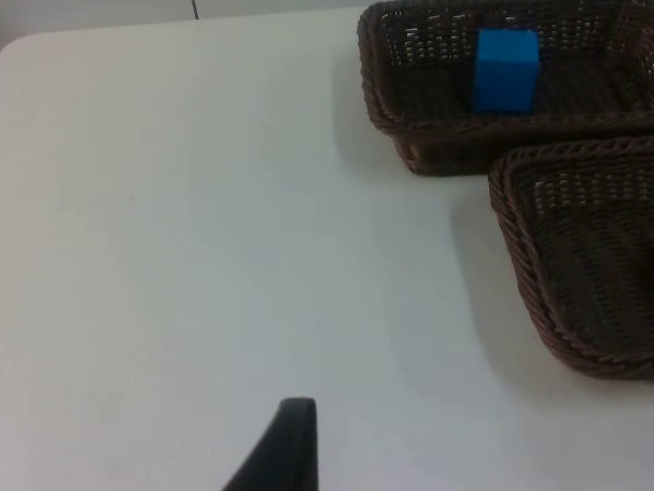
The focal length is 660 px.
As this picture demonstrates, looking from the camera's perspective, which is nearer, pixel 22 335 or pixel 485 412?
pixel 485 412

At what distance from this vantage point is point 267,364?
0.45 metres

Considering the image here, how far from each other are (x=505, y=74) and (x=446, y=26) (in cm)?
9.7

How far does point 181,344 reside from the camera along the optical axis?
1.524 ft

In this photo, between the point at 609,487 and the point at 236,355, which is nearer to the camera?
the point at 609,487

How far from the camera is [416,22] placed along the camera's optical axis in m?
0.62

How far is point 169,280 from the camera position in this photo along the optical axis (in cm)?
50.3

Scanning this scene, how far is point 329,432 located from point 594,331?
0.620ft

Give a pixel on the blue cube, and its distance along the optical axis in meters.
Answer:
(505,69), 0.555 meters

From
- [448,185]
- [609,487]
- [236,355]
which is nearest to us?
[609,487]

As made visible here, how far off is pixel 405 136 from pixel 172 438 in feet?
0.89

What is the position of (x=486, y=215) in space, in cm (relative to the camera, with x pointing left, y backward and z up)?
(-12.8, -53.2, 2.4)

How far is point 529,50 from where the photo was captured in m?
0.56

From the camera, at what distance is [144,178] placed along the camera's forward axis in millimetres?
580

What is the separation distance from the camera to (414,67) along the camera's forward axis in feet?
2.10

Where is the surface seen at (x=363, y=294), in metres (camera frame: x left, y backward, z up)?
(-0.027, -0.485, -0.036)

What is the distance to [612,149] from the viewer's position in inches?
19.23

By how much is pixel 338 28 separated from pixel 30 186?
35.7 centimetres
